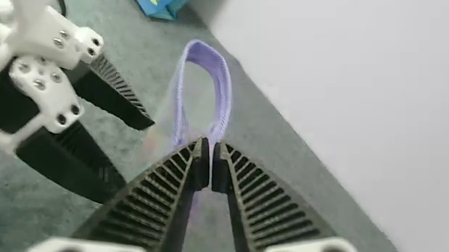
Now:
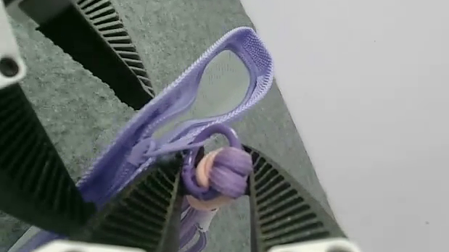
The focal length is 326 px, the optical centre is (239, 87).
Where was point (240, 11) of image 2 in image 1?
[222, 51]
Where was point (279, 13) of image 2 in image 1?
[255, 42]
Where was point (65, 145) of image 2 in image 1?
hidden
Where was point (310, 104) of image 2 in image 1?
[306, 111]
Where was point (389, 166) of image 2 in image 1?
[392, 143]
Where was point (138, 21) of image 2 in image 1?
[137, 79]
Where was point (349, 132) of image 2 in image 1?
[348, 124]
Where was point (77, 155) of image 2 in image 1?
hidden
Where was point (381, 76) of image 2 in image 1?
[357, 66]
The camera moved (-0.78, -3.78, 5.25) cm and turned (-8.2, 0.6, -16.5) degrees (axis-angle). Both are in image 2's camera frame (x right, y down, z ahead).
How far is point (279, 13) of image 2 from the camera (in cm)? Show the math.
In image 1: (255, 42)
Lens distortion: small
Corrected for the turn = (255, 42) rotated by (8.2, -0.6, 16.5) degrees = (271, 0)
Disparity in y = 0 - 13 = -13 px
Pixels from centre = 0 - 87 = -87 px
Depth = (focal length * move down - pixels from centre * move ahead) / disparity = (326 * (-3.78) - (-87) * 5.25) / (-13) = (-1232.28 - (-456.75)) / (-13) = -775.53 / (-13) = 59.7 cm
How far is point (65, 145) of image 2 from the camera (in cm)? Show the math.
In image 1: hidden, so can't triangulate
Depth: about 29.7 cm
